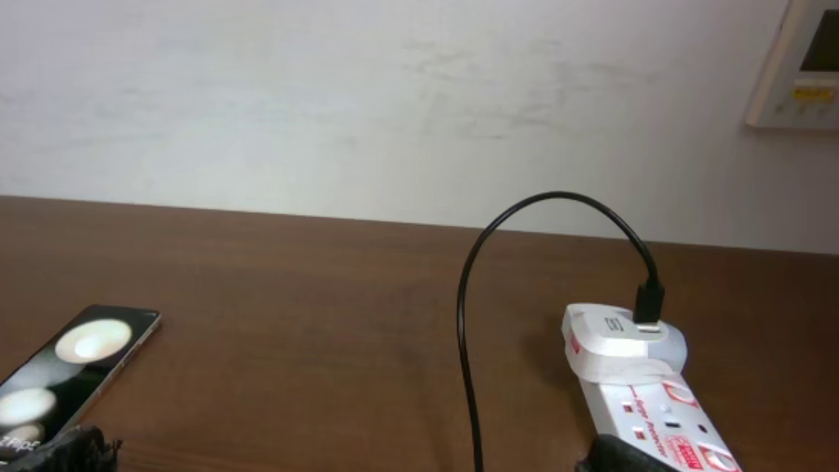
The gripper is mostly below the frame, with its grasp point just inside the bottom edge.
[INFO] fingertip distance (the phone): 32.0 centimeters
